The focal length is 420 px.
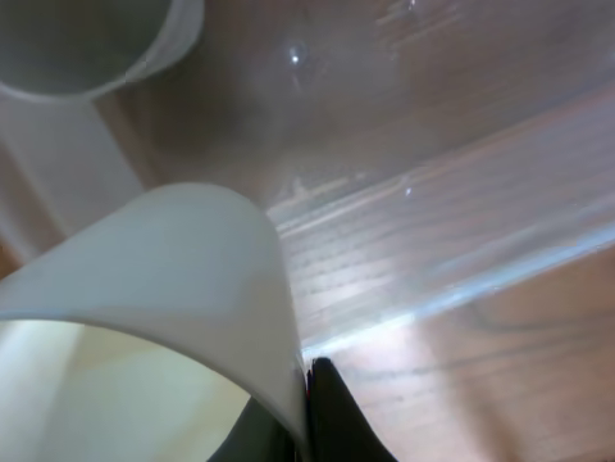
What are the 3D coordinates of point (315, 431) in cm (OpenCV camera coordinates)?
(0.1, 3.1, 6.4)

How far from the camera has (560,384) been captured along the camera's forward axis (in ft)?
0.89

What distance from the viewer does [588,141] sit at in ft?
0.72

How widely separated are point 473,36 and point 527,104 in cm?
4.4

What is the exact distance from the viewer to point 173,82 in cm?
19.5

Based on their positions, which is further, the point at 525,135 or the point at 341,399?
the point at 525,135

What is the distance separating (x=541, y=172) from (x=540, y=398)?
15.1cm

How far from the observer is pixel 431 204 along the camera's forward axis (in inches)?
8.81

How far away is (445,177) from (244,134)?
106 millimetres

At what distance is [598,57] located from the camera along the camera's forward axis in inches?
8.04

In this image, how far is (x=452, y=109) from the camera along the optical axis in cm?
20.8

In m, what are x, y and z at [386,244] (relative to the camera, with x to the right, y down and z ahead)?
(0.043, 0.007, 0.230)

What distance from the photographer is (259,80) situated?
196 mm

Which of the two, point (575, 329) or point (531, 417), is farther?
point (531, 417)

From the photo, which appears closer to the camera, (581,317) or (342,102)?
(342,102)

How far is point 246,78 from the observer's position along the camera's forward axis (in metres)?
0.20

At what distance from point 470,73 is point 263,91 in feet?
0.33

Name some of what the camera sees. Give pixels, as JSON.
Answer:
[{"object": "pale white cup", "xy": [136, 308]}, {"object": "grey cup", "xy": [59, 46]}]
